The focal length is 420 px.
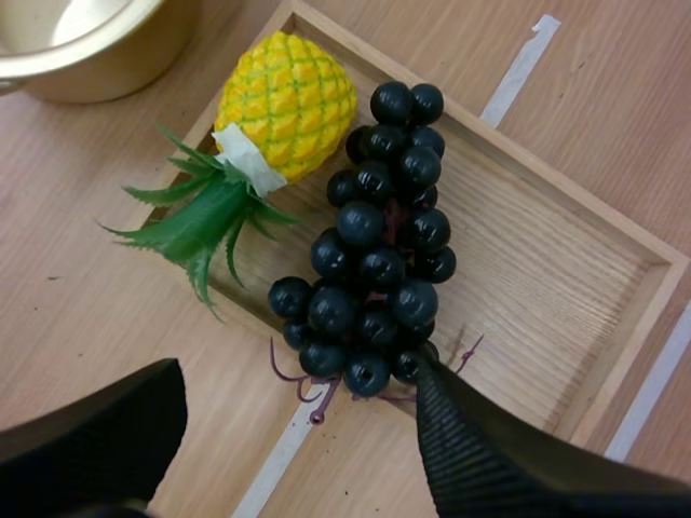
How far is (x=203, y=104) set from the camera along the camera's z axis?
0.239 meters

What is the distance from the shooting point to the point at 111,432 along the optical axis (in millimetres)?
82

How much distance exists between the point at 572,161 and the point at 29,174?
31.3 centimetres

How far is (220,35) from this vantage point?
0.242 meters

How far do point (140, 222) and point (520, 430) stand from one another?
0.654 ft

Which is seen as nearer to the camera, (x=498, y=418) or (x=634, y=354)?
(x=498, y=418)

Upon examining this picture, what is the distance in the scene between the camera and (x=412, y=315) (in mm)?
178

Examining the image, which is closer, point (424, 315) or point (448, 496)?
point (448, 496)

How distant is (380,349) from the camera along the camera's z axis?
0.616ft

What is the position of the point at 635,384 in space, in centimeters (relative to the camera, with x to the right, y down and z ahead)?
(16.7, 7.1, 24.1)

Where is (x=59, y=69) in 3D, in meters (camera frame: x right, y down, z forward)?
(-0.117, -0.079, 0.169)

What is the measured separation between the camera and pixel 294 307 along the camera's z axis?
187 millimetres

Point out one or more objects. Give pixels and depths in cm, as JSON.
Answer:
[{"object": "toy pineapple", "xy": [286, 103], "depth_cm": 17.4}]

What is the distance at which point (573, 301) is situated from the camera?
0.766ft

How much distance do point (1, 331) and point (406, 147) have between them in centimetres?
23.8

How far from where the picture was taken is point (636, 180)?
0.810ft

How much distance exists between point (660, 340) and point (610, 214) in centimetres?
8.6
